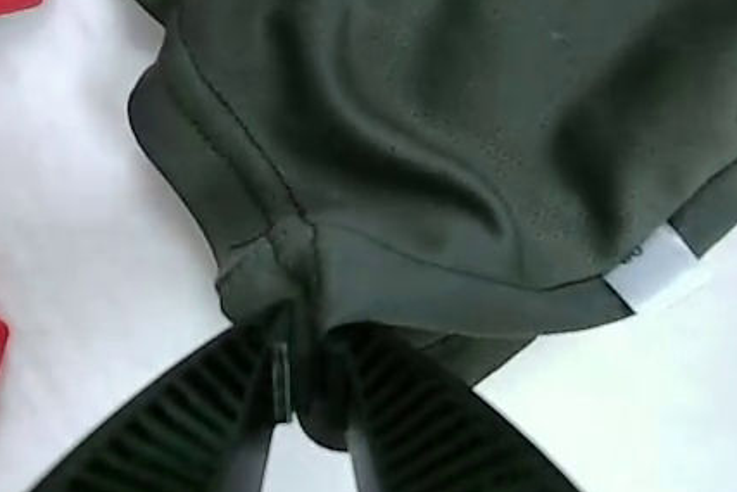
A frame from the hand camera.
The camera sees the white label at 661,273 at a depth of 6.5 in.
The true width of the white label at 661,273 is 0.7 in.
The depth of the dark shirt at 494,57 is 6.1 in.
